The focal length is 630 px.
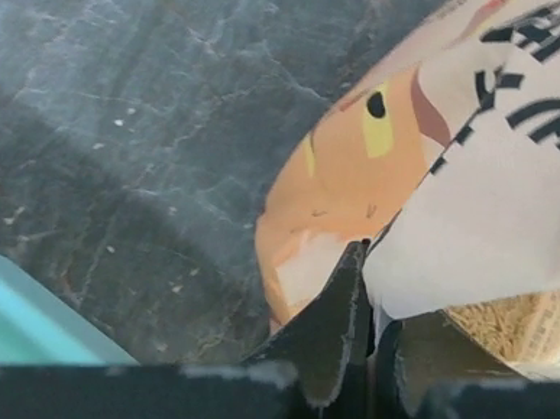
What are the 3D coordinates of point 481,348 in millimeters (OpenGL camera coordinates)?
(27, -19, -83)

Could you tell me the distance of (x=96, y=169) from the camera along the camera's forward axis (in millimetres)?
288

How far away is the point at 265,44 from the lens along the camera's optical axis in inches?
11.51

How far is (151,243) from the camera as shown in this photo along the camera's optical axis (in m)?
0.288

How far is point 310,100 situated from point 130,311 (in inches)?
4.84

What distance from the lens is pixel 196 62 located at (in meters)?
0.291

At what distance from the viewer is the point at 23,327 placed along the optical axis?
0.192m

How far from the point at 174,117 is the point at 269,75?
0.154 feet

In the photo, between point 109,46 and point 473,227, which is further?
point 109,46

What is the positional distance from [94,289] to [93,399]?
0.261 meters

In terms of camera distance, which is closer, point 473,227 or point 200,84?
point 473,227

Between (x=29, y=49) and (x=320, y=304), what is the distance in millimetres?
233

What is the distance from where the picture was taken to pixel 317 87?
0.961 ft

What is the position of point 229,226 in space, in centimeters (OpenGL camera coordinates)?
(-2.2, -0.7, -29.0)

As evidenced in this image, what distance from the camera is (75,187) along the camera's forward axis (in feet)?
0.944

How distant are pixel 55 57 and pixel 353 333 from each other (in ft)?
0.788

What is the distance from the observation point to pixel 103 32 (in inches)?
11.40

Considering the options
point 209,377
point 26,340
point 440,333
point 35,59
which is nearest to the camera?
point 209,377

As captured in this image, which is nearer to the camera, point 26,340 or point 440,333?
point 440,333

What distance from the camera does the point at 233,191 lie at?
29.0cm

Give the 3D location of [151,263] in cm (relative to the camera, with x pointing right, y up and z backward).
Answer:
(-5.5, -2.3, -28.8)

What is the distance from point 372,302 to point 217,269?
0.626 ft

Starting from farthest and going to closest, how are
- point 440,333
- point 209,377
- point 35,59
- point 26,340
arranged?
point 35,59, point 26,340, point 440,333, point 209,377
